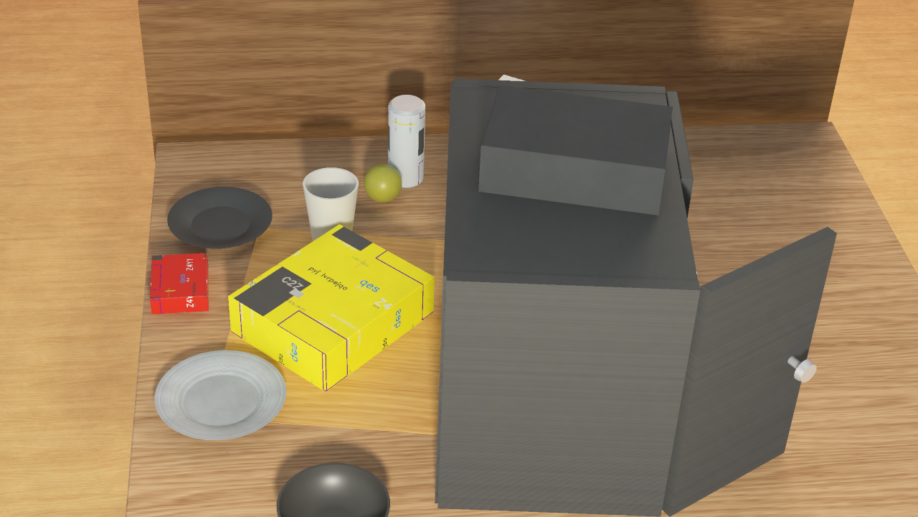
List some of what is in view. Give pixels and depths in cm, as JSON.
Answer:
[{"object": "plate", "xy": [220, 395], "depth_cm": 184.1}, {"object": "box", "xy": [576, 149], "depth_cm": 159.1}]

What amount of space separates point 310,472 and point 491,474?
20.9 centimetres

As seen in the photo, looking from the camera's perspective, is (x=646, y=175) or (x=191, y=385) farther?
(x=191, y=385)

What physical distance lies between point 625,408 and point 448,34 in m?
0.85

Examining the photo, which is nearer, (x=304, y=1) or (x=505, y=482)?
(x=505, y=482)

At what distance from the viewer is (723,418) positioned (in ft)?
5.45

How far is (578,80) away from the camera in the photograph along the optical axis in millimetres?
2342

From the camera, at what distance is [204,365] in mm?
1872

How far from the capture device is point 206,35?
2.22m

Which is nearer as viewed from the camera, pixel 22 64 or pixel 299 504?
pixel 299 504

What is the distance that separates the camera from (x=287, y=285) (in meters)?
1.92

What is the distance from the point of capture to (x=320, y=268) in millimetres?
1950

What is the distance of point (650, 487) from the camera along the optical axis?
1686mm

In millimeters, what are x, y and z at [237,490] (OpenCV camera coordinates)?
(-256, 267, 1725)

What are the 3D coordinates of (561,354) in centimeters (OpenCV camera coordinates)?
(10.7, 10.0, 156.4)

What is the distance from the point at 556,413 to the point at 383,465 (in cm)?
25.6

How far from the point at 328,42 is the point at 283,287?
1.618 ft

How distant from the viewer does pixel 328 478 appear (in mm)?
1715
